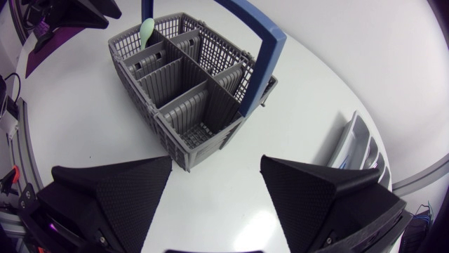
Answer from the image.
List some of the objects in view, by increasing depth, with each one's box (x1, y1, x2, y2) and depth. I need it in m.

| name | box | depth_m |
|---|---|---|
| light green spoon | [140, 18, 154, 51] | 0.208 |
| gray plastic cutlery basket | [109, 13, 255, 171] | 0.231 |

